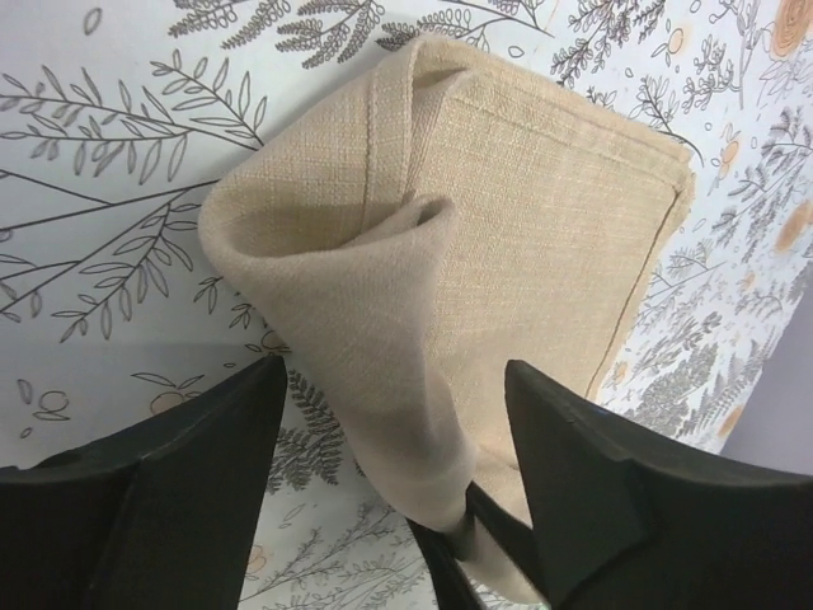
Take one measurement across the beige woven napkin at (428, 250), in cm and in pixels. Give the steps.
True size ≈ 12.5 cm
Opposite edges: (352, 449), (501, 61)
Size in pixels = sqrt((501 - 352)^2 + (449 - 61)^2) = 416 px
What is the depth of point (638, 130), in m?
0.198
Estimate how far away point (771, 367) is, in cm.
52.2
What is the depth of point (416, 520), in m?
0.180
